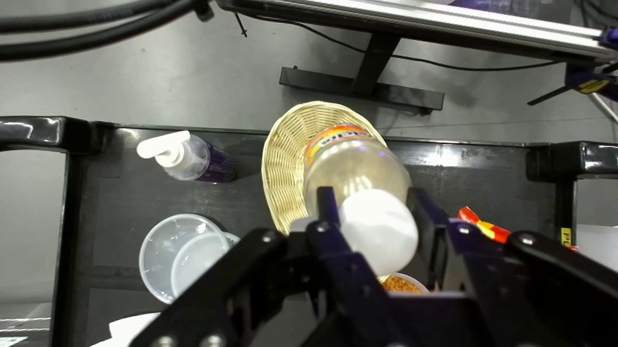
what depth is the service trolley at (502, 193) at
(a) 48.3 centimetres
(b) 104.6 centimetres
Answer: (a)
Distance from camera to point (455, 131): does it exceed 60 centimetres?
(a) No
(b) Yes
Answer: (b)
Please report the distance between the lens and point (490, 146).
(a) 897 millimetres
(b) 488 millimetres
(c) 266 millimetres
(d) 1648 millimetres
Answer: (b)
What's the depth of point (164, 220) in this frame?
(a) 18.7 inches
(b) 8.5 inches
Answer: (a)
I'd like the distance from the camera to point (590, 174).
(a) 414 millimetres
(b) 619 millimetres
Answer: (a)
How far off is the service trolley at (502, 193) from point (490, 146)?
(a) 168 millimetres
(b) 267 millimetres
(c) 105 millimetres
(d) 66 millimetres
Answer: (d)
